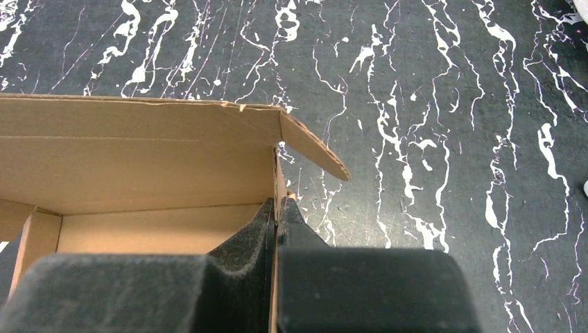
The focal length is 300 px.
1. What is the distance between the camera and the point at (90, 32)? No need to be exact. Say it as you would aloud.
Three hundred fourteen millimetres
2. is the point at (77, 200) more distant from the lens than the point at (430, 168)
No
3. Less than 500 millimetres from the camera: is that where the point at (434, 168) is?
Yes
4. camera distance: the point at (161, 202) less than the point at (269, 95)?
Yes
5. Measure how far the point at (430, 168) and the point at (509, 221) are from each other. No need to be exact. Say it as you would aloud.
Seventy-seven millimetres
